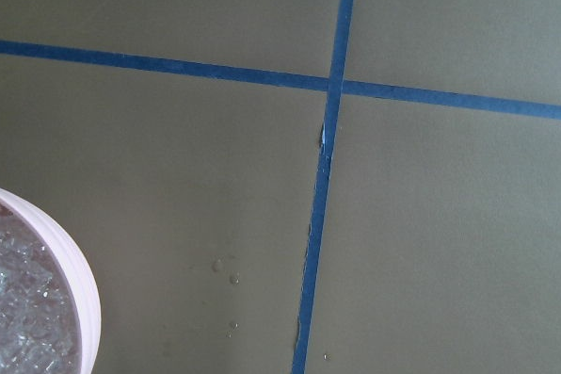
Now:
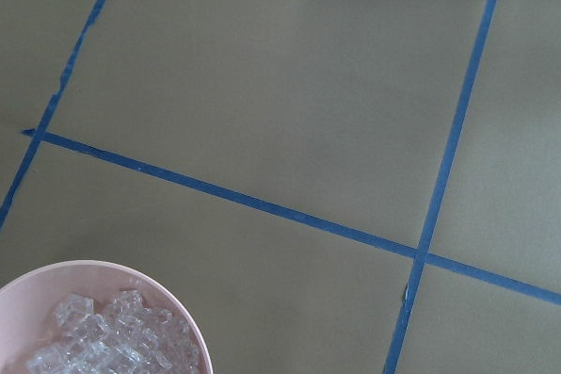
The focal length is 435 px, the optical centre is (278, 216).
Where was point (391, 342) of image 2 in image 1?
[313, 197]
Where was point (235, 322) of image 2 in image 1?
[126, 211]
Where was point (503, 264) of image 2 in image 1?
[437, 76]
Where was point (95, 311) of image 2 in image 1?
out of view
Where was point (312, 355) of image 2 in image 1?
[223, 231]
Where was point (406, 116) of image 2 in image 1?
out of view
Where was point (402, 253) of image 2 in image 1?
[311, 87]
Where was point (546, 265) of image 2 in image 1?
[491, 66]
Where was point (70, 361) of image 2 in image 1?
out of view
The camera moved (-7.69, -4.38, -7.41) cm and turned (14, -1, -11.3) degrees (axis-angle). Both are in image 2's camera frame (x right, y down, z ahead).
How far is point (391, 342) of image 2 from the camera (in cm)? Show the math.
Match in image 1: (313, 197)
Lens distortion: small
Without the rotation = (313, 197) rotated by (-14, 1, 11.3) degrees = (314, 312)
Shift in x = 314 - 391 = -77 px
Pixels from centre = 314 - 278 = 36 px
Depth = (focal length · move right - pixels from centre · move ahead) / shift = (435 · (-7.69) - 36 · (-7.41)) / (-77) = (-3345.15 - (-266.76)) / (-77) = -3078.39 / (-77) = 40.0 cm
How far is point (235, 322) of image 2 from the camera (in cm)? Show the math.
Match in image 1: (126, 211)
Lens distortion: small
Without the rotation = (126, 211) rotated by (-14, 1, 11.3) degrees = (125, 288)
Shift in x = 125 - 235 = -110 px
Pixels from centre = 125 - 278 = -153 px
Depth = (focal length · move right - pixels from centre · move ahead) / shift = (435 · (-7.69) - (-153) · (-7.41)) / (-110) = (-3345.15 - 1133.73) / (-110) = -4478.88 / (-110) = 40.7 cm
